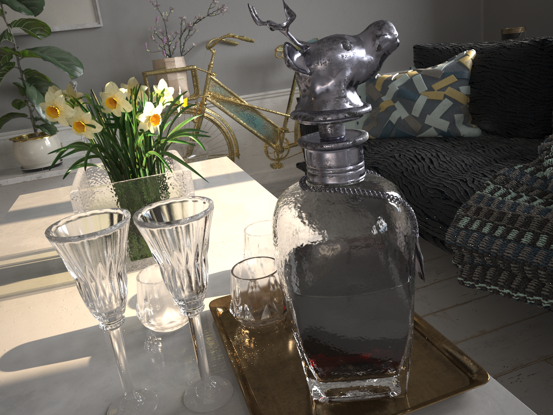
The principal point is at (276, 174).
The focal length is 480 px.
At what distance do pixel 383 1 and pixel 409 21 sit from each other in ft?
0.81

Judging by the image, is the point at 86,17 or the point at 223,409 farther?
the point at 86,17

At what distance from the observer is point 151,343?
658mm

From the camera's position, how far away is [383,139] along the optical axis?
215 centimetres

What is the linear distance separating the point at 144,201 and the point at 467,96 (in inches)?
63.7

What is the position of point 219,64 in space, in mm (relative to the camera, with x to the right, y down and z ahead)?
(-351, -679, 2943)

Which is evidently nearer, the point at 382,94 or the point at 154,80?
the point at 382,94

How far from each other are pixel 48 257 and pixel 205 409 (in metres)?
0.64

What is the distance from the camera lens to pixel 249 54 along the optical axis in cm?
299

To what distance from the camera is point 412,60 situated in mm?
3355

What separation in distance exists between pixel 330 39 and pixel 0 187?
2.79 metres

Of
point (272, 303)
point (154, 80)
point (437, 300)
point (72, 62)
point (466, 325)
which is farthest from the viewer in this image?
point (154, 80)

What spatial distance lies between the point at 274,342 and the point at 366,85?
5.93ft

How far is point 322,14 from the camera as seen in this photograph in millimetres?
3078

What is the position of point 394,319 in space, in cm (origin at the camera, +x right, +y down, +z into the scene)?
(11, 14, 46)

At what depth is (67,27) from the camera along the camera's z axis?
8.60 feet

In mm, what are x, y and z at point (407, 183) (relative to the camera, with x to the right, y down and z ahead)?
(467, 31, 1705)

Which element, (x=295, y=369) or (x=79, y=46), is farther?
(x=79, y=46)

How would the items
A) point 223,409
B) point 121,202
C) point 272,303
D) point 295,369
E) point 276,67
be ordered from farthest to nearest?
point 276,67 > point 121,202 > point 272,303 > point 295,369 > point 223,409

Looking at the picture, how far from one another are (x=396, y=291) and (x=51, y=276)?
72cm

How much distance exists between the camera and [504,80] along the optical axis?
6.23 ft

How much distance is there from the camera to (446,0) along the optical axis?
3.34 metres

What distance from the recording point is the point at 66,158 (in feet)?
9.12
